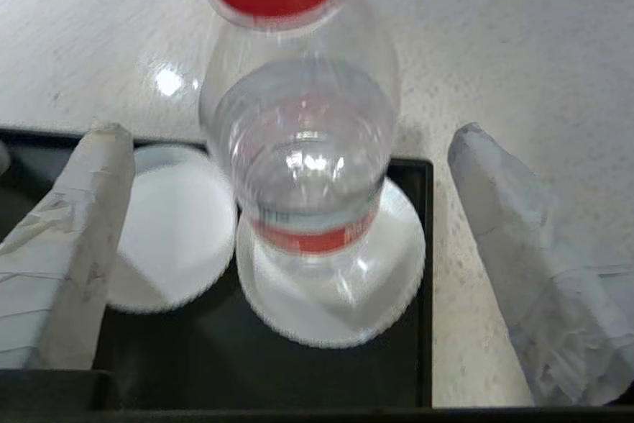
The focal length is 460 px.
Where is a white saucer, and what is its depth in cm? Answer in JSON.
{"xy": [331, 303], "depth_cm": 24.0}
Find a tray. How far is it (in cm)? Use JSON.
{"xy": [197, 359], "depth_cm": 24.8}
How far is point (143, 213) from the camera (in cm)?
28.7
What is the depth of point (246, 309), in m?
0.26
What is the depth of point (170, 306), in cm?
25.8
